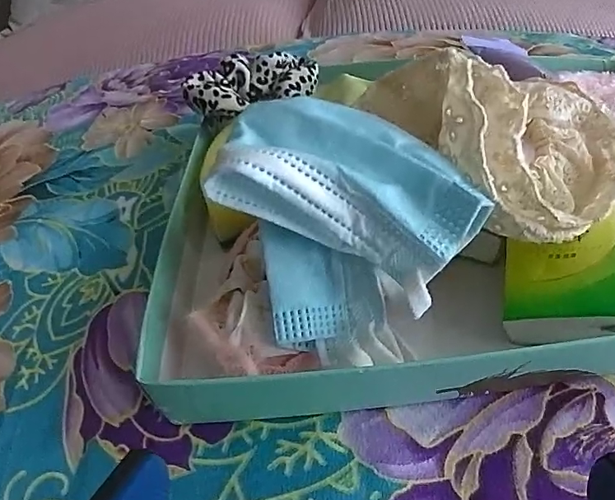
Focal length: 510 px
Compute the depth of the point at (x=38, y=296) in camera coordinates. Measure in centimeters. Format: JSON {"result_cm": 24.5}
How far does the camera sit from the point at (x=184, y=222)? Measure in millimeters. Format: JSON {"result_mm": 234}
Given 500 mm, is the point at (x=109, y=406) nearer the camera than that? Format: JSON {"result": true}
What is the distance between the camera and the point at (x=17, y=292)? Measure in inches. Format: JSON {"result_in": 9.8}
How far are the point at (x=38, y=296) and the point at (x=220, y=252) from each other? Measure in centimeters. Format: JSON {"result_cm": 10.6}
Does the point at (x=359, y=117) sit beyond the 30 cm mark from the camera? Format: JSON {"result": false}
